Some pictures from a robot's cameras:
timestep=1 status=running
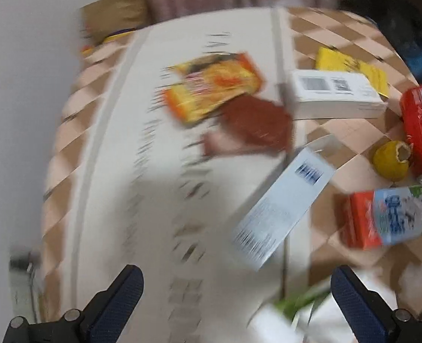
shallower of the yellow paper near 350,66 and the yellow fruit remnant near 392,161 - The yellow fruit remnant
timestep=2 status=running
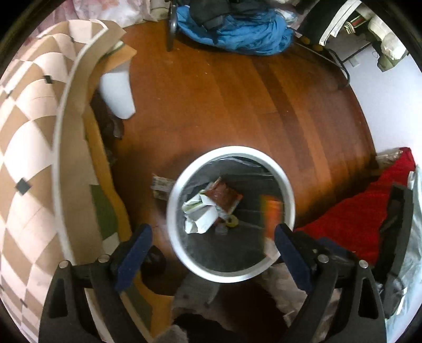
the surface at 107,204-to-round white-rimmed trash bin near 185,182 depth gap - 55 mm
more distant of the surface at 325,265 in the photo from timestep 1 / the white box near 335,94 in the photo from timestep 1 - The white box near 335,94 in the photo from timestep 1
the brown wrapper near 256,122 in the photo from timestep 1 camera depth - 191 mm
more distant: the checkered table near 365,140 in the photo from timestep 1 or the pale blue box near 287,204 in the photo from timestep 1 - The checkered table
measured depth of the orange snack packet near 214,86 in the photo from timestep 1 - 215 mm
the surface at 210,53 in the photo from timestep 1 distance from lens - 264 mm
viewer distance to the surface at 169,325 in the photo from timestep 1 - 154 mm
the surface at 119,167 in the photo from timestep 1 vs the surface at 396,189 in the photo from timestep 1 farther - The surface at 119,167 in the photo from timestep 1
